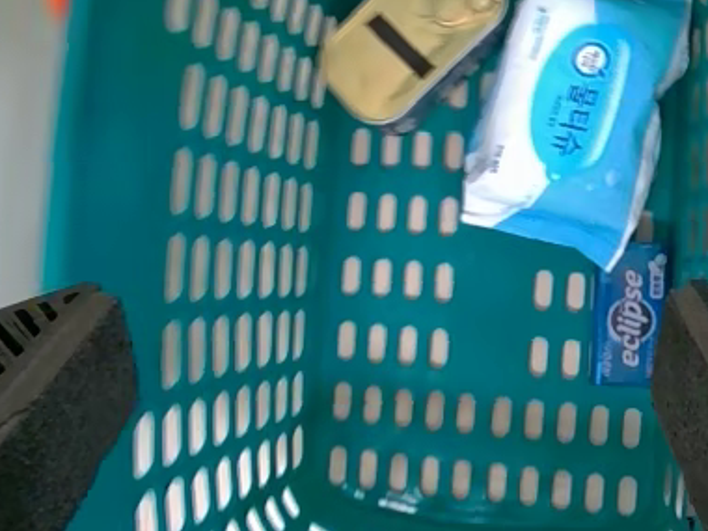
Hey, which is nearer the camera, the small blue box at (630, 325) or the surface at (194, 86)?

Going with the surface at (194, 86).

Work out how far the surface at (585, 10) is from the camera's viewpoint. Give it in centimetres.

Roughly 35.3 centimetres from the viewpoint.

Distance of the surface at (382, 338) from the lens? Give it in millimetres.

Approximately 419 millimetres.

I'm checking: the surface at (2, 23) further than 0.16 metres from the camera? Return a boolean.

True

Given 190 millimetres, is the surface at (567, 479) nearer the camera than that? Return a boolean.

False

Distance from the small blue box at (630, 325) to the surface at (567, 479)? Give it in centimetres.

Best guess: 9.5 centimetres.

